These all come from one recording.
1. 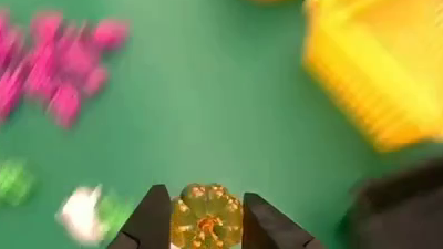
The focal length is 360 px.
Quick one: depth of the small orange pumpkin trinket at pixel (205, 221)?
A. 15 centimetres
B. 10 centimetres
B
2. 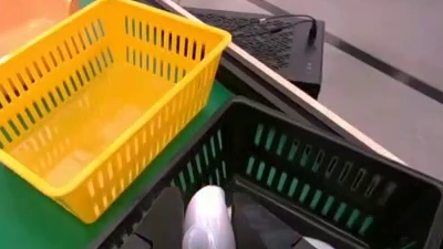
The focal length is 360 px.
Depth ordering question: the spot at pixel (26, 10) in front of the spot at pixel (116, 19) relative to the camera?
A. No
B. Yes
A
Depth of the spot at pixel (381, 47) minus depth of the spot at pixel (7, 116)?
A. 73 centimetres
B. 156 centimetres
B
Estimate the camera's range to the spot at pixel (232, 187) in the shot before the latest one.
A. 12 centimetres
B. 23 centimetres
B
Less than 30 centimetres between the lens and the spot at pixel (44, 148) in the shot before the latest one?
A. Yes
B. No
A
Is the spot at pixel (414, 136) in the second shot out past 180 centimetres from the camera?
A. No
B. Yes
A
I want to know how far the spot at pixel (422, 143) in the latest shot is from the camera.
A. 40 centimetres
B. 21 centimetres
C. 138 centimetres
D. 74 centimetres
C
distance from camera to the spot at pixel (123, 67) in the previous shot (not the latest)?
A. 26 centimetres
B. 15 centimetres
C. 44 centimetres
A
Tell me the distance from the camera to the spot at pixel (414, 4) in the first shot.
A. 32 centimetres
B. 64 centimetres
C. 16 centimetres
A
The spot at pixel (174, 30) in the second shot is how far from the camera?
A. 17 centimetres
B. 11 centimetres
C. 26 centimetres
C
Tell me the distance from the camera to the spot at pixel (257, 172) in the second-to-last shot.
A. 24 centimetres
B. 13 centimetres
A
